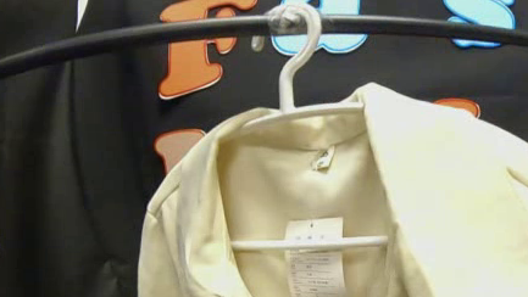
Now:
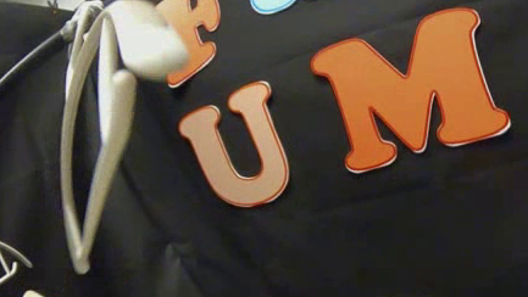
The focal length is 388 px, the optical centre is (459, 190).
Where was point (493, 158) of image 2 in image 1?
hidden
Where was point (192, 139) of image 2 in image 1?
[165, 157]
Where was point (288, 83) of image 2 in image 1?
hidden
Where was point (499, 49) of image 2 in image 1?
hidden
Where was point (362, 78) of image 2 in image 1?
hidden
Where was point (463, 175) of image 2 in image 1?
hidden
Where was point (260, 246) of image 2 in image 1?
hidden
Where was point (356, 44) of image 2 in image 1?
hidden
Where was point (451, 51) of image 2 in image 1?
hidden
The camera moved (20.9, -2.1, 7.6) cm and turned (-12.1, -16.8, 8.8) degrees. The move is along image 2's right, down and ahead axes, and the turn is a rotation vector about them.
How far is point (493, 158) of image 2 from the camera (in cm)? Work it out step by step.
Same point in image 1: hidden, so can't triangulate
Depth by eye ≈ 82.3 cm
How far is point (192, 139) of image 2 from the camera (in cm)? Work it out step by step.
Same point in image 1: (165, 157)
Lens distortion: too large to triangulate
Depth by eye ≈ 83.0 cm
